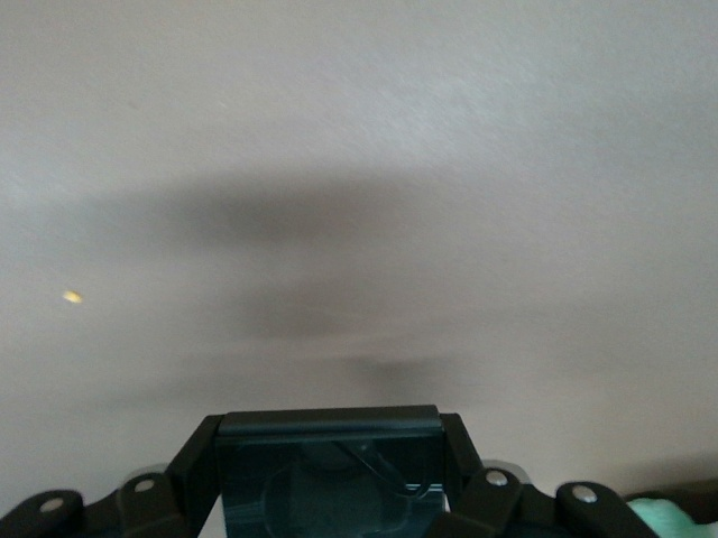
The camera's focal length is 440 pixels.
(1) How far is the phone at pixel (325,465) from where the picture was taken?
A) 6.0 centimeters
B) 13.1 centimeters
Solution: B
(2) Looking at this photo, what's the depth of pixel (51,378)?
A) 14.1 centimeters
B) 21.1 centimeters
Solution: B
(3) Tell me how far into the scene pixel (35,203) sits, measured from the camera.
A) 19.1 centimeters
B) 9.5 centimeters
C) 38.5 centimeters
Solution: A
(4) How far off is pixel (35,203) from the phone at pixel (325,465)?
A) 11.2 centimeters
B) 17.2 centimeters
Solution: B
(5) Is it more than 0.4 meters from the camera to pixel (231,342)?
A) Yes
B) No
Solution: B
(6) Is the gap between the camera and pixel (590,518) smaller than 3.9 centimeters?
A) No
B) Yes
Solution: A
